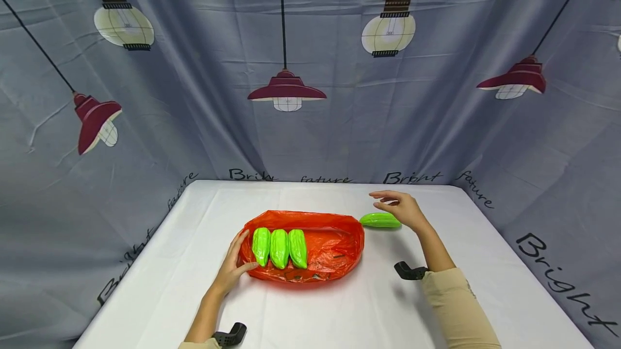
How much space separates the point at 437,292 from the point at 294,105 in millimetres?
558

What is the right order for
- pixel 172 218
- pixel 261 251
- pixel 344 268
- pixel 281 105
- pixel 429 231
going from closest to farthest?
1. pixel 429 231
2. pixel 344 268
3. pixel 261 251
4. pixel 281 105
5. pixel 172 218

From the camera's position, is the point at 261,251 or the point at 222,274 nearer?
the point at 222,274

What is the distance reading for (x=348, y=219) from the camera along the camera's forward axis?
60.0 centimetres

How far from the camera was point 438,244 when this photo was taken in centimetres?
43.5

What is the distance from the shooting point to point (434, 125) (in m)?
0.685

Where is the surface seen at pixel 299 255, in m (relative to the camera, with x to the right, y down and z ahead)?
(-0.013, 0.216, 0.549)

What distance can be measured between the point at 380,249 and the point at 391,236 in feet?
0.199

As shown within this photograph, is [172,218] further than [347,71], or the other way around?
[172,218]

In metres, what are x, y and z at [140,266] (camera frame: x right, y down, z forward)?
(-0.415, 0.256, 0.574)

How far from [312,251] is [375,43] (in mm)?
587

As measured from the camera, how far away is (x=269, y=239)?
600 mm

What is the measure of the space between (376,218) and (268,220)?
30.4 cm

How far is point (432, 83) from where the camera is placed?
0.600 metres

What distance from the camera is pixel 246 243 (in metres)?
0.556

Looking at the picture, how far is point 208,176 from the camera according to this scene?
84.0cm

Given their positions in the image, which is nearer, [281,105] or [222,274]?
[222,274]

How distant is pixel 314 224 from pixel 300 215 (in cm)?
5.5

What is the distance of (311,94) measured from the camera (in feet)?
1.976

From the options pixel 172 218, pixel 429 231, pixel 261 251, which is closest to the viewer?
pixel 429 231

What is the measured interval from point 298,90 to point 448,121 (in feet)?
1.492

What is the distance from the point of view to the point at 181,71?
54.9cm

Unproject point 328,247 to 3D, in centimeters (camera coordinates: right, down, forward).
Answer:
(6.2, 21.8, 61.9)
